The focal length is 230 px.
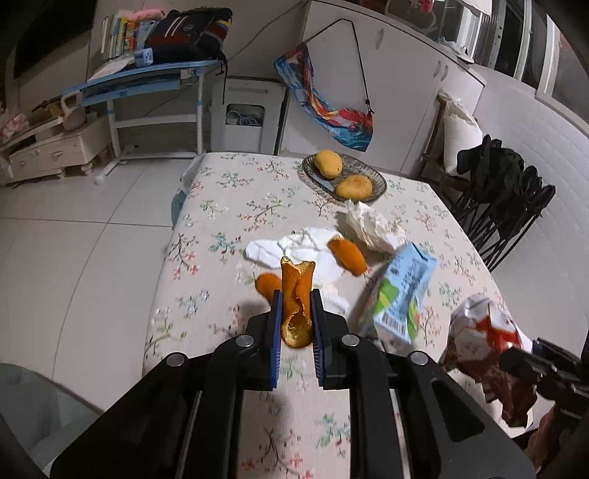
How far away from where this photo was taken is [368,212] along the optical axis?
0.276 meters

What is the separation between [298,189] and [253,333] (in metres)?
0.274

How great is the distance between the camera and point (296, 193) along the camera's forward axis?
0.329 m

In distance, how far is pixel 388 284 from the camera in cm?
19.7

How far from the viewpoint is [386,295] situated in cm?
18.7

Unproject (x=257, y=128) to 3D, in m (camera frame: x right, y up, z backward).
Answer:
(-0.181, 0.572, -1.063)

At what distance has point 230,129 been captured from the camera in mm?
1046

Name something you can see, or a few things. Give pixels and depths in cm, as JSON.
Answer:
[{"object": "crumpled tissue", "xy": [370, 228], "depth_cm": 25.5}, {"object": "wicker dish", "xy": [372, 172], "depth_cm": 39.5}, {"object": "blue milk carton", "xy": [401, 294], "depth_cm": 19.0}, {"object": "floral tabletop", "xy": [220, 206], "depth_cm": 27.8}]

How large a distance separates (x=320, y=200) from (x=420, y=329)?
0.727 feet

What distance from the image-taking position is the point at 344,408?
0.469 feet

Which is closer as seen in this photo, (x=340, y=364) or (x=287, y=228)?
(x=340, y=364)

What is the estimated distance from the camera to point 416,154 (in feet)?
4.040

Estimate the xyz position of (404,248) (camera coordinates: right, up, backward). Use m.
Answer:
(0.125, -0.010, -0.233)

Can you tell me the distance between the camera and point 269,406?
13.7 cm

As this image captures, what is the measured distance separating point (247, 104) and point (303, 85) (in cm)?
29.3

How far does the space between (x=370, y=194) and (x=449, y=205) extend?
1.168 metres

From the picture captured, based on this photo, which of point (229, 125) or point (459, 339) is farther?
point (229, 125)

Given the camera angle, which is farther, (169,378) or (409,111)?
(409,111)
